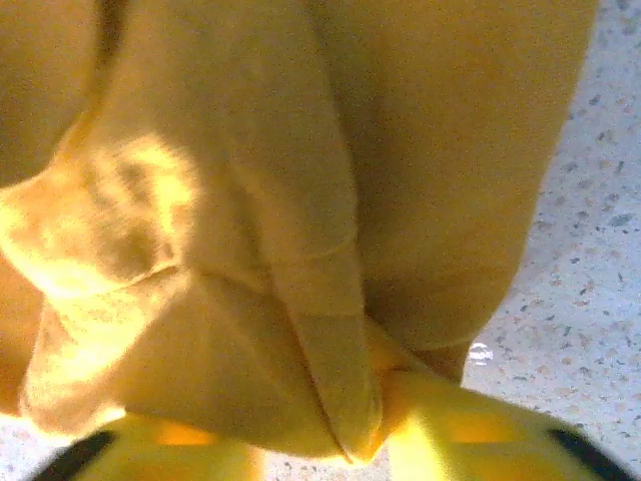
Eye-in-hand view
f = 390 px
Q1. vertical gripper-frame offset to the cloth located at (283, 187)?
Options: 2 inches up | 2 inches down
A1. 2 inches up

